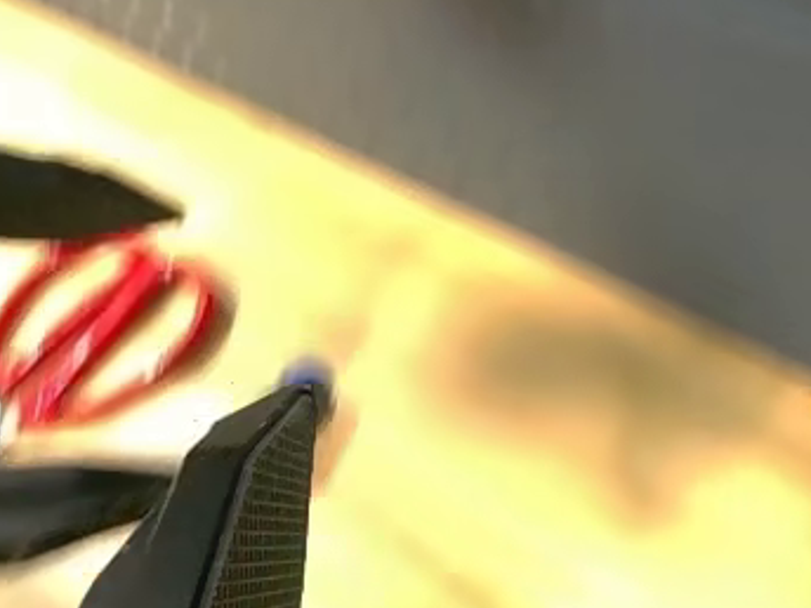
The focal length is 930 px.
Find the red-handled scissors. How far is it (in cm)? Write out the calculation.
Location: (34, 382)
Opposite edges: (8, 410), (170, 256)
Size in the image = √((170 − 8)² + (410 − 256)²) = 224 px
Physical size ≈ 7.5 cm
Depth = focal length × physical size ÷ size in the image = 930 × 7.5 ÷ 224 = 31.1 cm
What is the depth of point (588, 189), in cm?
29.6
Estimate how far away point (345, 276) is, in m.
0.331
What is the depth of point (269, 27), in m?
0.343
